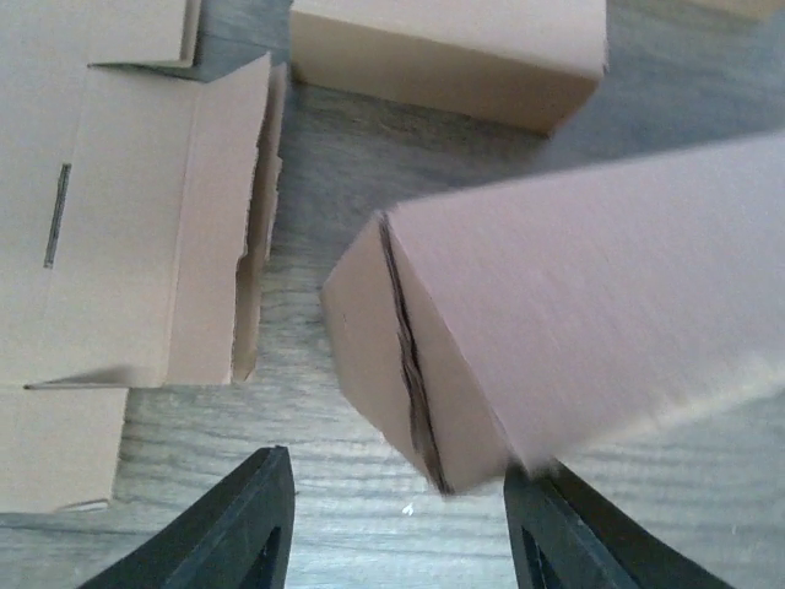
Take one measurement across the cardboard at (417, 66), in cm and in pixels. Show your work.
Physical size ≈ 18.3 cm
Edge pixels: (293, 66), (604, 66)
Apparent size = 604 - 293 = 311 px
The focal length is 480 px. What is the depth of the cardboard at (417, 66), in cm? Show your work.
Depth = focal length × physical size / apparent size = 480 × 18.3 / 311 = 28.2 cm
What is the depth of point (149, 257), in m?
0.26
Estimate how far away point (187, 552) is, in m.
0.06
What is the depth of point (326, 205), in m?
0.29
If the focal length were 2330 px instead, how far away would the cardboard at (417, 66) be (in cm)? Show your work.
Depth = focal length × physical size / apparent size = 2330 × 18.3 / 311 = 137.1 cm
